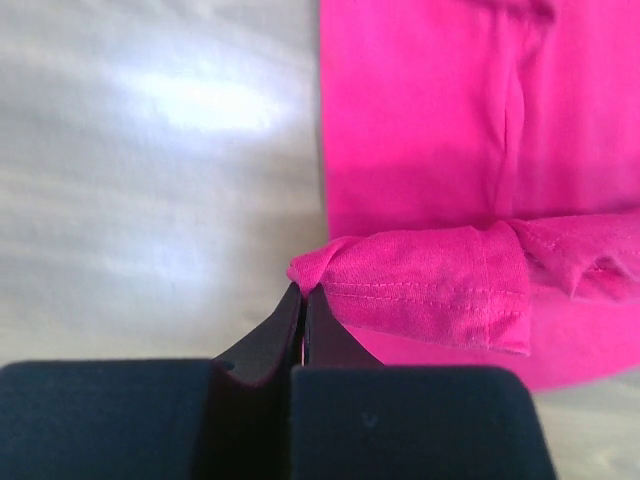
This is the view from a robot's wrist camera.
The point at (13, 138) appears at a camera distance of 18.4cm.
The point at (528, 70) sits 19.4cm from the camera.
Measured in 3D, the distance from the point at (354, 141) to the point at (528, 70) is 9.4cm.
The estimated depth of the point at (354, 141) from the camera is 19.5cm.
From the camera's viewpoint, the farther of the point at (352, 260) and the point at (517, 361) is the point at (517, 361).
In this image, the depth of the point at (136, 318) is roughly 21.1cm.
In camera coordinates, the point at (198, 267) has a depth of 20.7cm.
